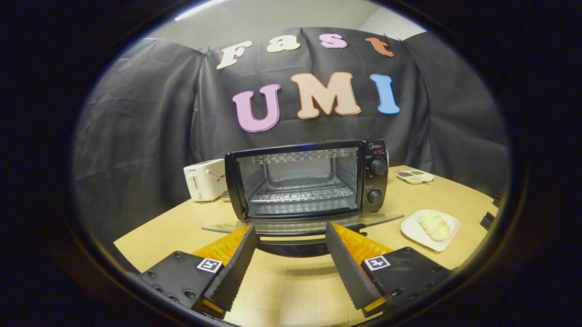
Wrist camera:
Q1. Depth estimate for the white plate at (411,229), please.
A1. Its depth is about 8.5 in.

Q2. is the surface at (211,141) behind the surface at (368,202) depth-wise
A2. yes

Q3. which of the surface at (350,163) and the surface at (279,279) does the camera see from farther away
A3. I think the surface at (350,163).

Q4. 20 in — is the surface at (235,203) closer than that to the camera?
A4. yes

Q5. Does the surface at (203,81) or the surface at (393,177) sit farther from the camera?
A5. The surface at (203,81) lies farther out.

